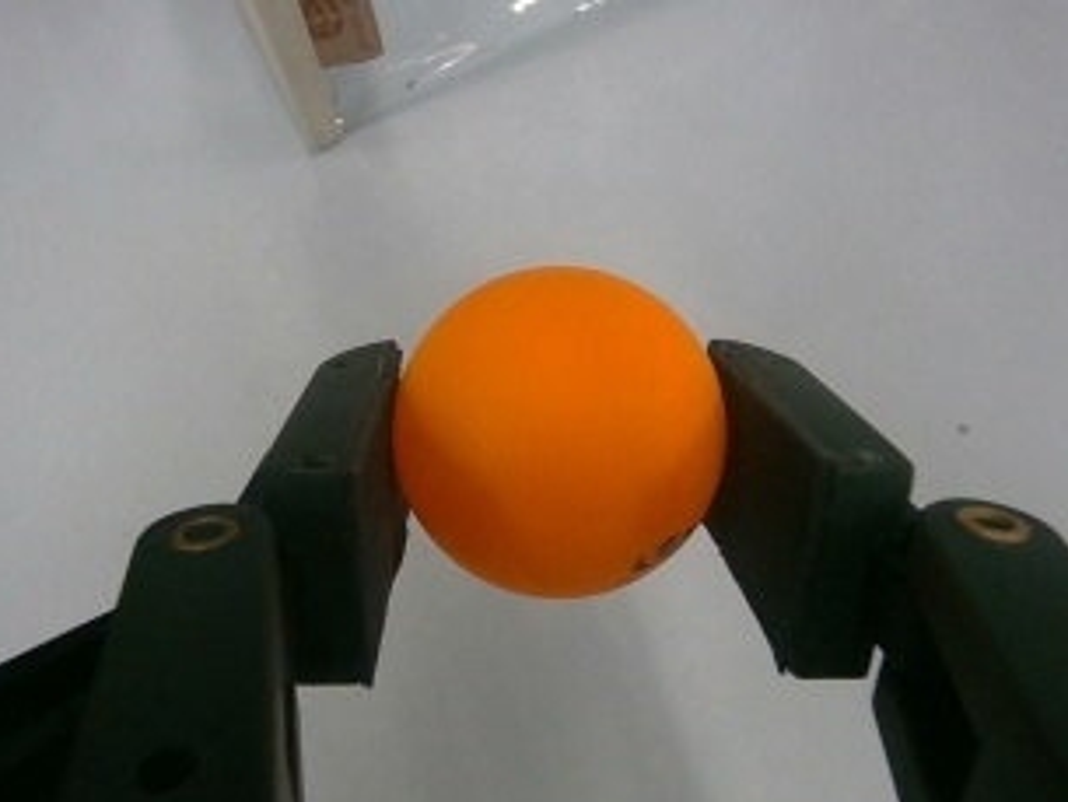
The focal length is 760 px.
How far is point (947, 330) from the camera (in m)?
0.195
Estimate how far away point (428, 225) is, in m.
0.222
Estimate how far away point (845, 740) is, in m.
0.185
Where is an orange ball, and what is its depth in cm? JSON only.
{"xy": [558, 422], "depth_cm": 8.7}
